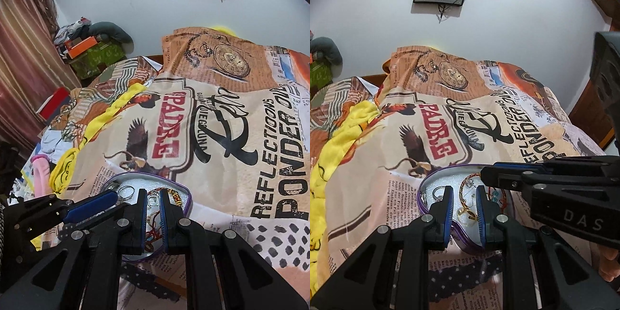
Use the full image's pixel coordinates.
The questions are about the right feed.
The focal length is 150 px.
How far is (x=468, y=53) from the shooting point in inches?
44.78

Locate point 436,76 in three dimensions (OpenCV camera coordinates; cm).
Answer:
(-9.4, -25.6, 42.6)

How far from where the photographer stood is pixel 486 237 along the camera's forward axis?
0.226 feet

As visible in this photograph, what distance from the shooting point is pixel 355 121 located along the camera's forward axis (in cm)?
28.7

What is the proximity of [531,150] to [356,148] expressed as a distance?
0.29 metres

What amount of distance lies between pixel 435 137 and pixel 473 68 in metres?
0.58

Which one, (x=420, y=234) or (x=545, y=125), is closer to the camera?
(x=420, y=234)

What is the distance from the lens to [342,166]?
0.16m

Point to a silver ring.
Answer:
(438, 191)

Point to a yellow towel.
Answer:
(330, 153)

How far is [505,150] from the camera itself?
235 mm

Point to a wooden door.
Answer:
(592, 117)

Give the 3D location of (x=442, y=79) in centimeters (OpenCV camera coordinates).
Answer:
(-7.6, -25.6, 44.5)

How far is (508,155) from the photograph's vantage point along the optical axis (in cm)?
23.0

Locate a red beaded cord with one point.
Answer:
(498, 198)

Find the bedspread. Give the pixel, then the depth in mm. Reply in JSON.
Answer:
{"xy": [489, 119], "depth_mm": 263}

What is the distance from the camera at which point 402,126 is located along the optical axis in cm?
20.4

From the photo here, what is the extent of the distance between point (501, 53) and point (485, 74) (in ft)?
2.79

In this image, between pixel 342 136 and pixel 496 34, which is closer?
pixel 342 136

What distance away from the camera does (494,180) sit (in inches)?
4.84

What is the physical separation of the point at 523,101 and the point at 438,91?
10.18 inches

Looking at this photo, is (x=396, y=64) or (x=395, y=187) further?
(x=396, y=64)

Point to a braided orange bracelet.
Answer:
[463, 188]
